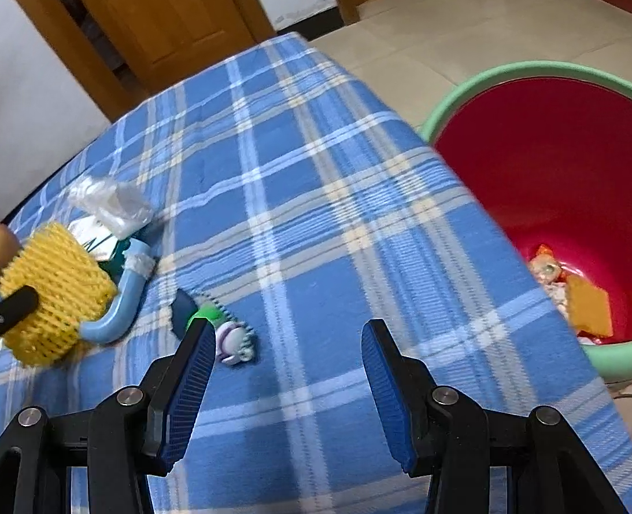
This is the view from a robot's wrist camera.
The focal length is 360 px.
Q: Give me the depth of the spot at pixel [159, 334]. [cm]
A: 18.5 cm
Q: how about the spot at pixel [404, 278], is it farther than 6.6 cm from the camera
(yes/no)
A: yes
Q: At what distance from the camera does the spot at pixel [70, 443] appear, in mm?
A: 60 mm
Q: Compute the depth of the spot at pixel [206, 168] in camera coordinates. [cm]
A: 25.7 cm
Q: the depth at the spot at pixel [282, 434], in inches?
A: 5.4 in
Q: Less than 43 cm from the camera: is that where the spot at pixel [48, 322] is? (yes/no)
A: yes
